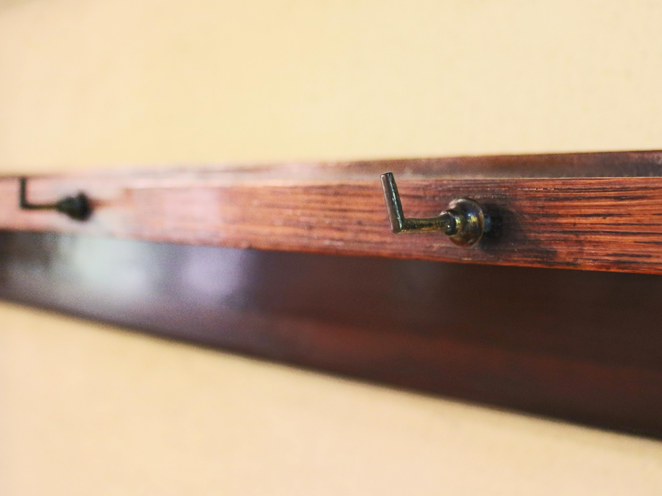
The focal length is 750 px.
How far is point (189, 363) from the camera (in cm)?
36.1
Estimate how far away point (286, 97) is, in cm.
32.1
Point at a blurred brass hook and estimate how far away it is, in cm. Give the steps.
Position in the image: (61, 206)
Edge pixels: (18, 195), (92, 210)
Size in the image = √((92 − 18)² + (210 − 195)²) = 76 px
True size ≈ 3.0 cm
Distance = focal length × true size ÷ size in the image = 750 × 3.0 ÷ 76 = 29.6 cm
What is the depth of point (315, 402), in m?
0.316
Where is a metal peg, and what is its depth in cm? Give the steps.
Position in the image: (445, 223)
Edge pixels: (385, 203), (483, 229)
Size in the image = √((483 − 385)² + (229 − 203)²) = 101 px
True size ≈ 2.7 cm
Distance = focal length × true size ÷ size in the image = 750 × 2.7 ÷ 101 = 20.0 cm
